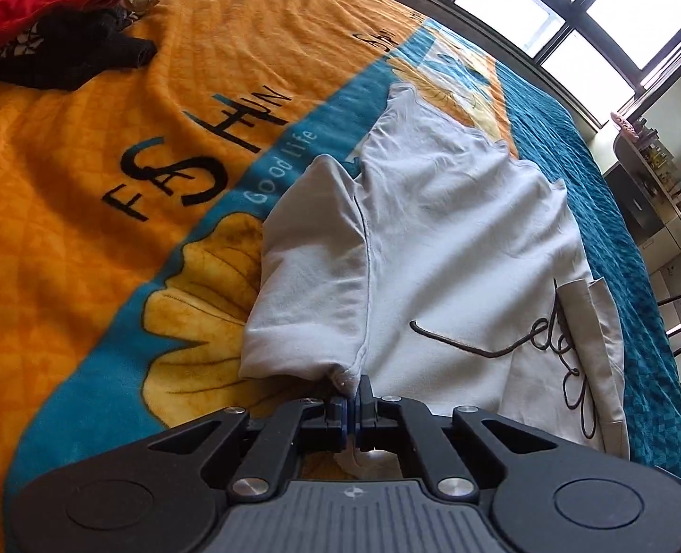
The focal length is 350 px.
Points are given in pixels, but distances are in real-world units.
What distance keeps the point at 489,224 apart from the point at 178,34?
18.21 inches

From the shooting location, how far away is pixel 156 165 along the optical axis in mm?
229

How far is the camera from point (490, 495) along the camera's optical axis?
0.05 m

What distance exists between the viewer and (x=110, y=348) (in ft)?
0.47

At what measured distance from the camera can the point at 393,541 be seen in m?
0.04

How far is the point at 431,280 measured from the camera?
0.24 meters

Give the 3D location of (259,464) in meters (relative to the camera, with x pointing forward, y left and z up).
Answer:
(0.063, 0.017, -0.038)

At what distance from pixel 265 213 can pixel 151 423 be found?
16.7cm

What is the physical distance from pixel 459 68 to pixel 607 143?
55.99 inches

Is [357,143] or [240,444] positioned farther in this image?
[357,143]

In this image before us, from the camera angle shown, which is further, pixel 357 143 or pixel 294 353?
pixel 357 143

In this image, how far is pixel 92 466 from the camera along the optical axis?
52 millimetres

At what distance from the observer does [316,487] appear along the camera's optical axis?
0.181ft

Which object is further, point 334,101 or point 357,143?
point 334,101

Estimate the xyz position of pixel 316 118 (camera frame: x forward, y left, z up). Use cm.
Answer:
(34.3, 2.6, 16.7)

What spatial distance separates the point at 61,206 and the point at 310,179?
0.17 meters

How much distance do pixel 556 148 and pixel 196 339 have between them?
98.7 centimetres

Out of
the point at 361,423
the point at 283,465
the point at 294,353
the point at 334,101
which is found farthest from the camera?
the point at 334,101

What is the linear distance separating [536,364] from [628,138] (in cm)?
206.5

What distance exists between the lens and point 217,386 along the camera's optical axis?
0.16m

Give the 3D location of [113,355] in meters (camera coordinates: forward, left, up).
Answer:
(0.142, 0.111, -0.036)

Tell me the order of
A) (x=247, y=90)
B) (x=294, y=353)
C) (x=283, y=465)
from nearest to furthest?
(x=283, y=465) < (x=294, y=353) < (x=247, y=90)

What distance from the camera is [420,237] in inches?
10.36
